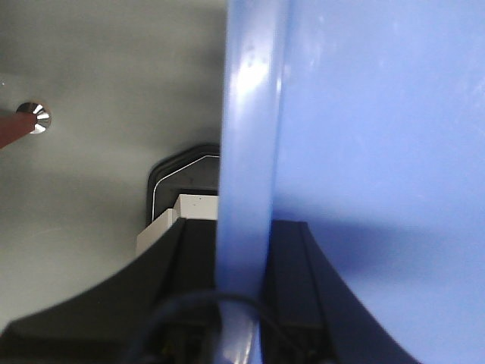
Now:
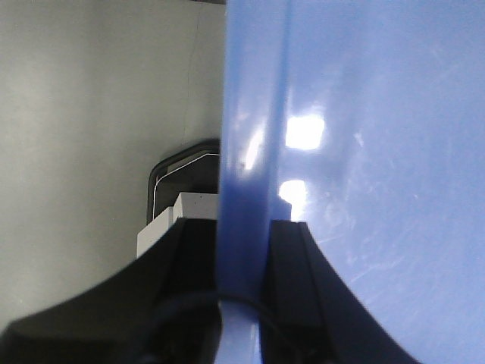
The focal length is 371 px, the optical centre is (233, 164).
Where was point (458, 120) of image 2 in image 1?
out of view
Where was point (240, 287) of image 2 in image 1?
moved
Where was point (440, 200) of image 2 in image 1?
[478, 204]
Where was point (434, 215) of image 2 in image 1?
[471, 220]
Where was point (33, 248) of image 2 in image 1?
[31, 251]
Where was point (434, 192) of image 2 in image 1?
[472, 195]
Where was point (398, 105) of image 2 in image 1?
[435, 97]
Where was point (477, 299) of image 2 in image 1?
out of view
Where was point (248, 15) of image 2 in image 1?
out of view
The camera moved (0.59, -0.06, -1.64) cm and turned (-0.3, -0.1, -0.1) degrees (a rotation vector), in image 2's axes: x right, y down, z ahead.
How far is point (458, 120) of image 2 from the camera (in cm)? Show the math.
Same point in image 1: out of view, so can't triangulate
Estimated depth ≈ 15.5 cm
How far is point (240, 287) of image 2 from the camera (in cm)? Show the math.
Same point in image 1: it moved, so can't triangulate
Estimated depth ≈ 10.2 cm
